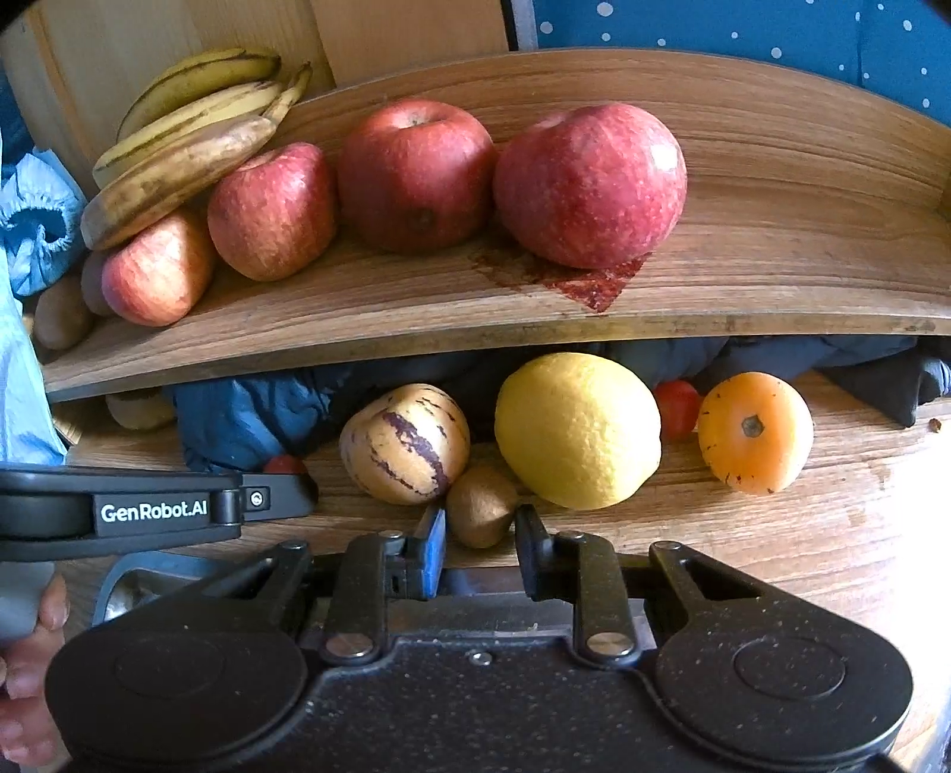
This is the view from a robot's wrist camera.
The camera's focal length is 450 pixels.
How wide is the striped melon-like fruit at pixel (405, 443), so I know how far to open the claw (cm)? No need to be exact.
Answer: Roughly 5 centimetres.
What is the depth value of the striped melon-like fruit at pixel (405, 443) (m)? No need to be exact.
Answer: Roughly 0.15 metres.
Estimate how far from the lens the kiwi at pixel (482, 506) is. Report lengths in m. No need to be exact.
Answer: Roughly 0.15 metres.
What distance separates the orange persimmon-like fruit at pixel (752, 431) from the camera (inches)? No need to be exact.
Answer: Roughly 5 inches.
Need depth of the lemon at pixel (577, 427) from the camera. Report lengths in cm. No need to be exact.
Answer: Roughly 14 centimetres.
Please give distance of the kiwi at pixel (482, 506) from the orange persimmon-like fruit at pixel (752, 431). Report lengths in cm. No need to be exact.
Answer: Roughly 10 centimetres.
